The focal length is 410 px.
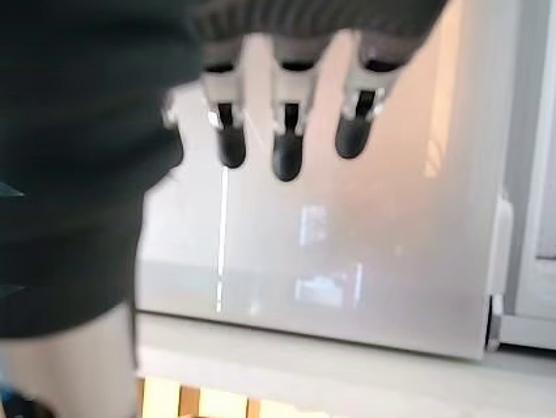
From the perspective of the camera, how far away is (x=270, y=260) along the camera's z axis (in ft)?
1.143

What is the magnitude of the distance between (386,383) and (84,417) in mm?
227

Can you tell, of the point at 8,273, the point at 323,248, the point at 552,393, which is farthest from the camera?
the point at 323,248

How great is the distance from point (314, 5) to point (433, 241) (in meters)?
0.276

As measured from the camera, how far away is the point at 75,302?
63 mm

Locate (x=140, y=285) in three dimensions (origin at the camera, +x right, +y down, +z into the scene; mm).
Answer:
(-128, 71, 370)

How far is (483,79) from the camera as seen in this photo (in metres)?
0.332

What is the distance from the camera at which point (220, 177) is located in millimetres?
363

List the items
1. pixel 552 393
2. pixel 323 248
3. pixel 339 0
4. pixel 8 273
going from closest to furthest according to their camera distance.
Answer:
pixel 8 273 → pixel 339 0 → pixel 552 393 → pixel 323 248

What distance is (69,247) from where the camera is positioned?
0.193ft

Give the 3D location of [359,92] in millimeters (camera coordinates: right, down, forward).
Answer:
(27, -40, 154)

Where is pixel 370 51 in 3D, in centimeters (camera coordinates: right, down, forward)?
(2.3, -3.9, 11.4)

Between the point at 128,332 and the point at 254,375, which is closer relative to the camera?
the point at 128,332

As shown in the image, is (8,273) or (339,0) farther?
(339,0)

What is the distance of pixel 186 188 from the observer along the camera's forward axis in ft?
1.210

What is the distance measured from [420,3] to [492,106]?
0.275 meters

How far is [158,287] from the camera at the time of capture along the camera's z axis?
0.366 m

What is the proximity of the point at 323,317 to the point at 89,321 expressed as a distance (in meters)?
0.285

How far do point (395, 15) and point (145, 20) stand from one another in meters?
0.054

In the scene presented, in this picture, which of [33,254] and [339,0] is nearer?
[33,254]

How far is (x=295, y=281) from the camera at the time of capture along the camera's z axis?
0.342 metres

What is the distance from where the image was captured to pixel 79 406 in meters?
0.070

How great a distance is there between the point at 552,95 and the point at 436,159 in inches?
4.31
